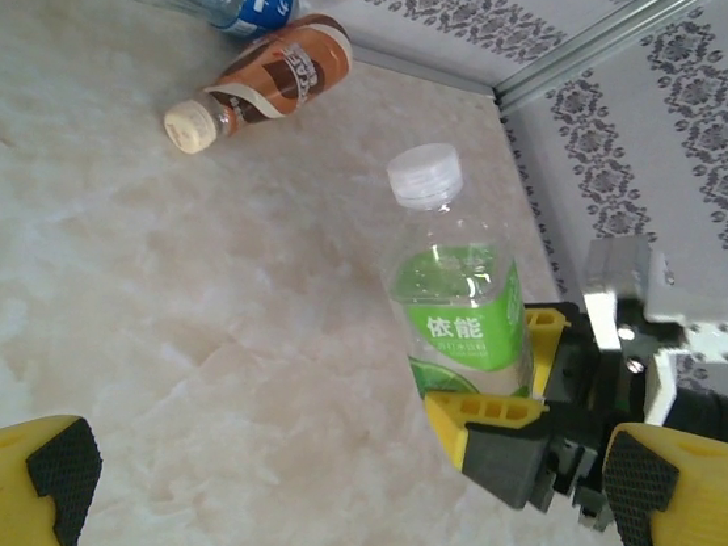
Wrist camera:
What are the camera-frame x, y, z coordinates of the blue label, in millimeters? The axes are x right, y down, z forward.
(-58, -190, 383)
